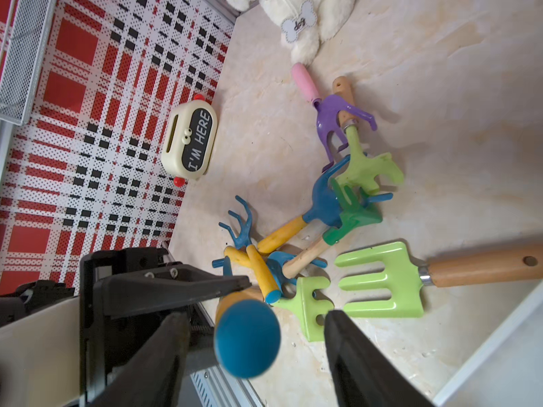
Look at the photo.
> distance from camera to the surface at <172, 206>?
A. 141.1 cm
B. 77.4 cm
B. 77.4 cm
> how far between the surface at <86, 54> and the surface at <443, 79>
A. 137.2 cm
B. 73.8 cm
B. 73.8 cm
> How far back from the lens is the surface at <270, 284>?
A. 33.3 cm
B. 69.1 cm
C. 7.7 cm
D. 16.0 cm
A. 33.3 cm
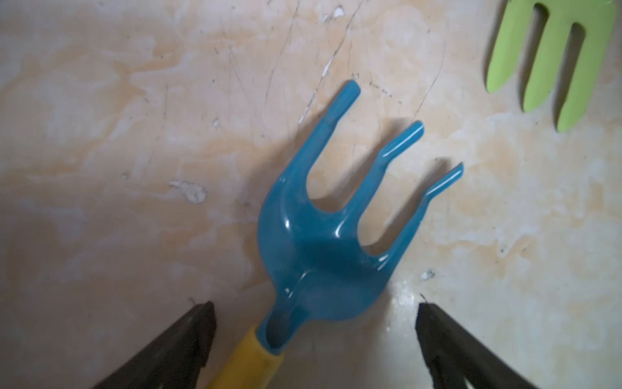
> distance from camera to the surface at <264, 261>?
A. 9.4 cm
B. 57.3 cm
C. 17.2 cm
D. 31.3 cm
A. 9.4 cm
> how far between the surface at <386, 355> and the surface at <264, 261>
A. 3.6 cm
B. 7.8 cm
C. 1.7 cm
B. 7.8 cm
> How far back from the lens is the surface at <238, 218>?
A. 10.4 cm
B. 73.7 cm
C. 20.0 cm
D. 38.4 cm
A. 10.4 cm
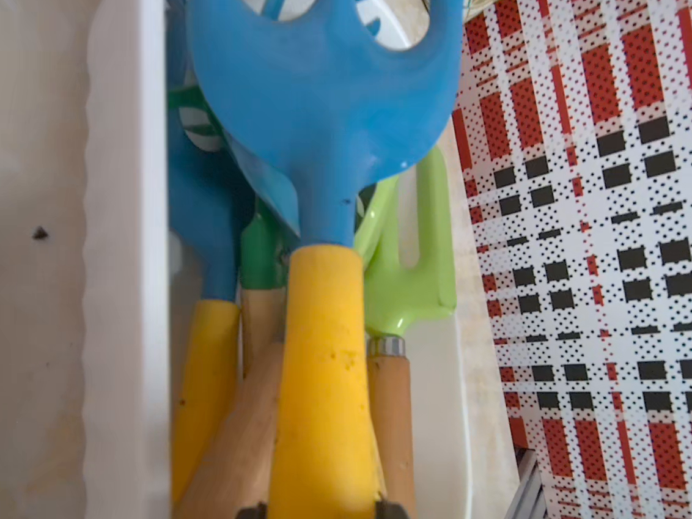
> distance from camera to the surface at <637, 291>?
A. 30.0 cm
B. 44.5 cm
B. 44.5 cm
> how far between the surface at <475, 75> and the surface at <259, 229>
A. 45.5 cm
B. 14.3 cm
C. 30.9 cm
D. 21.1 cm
A. 45.5 cm
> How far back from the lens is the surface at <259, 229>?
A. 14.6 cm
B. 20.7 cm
A. 14.6 cm
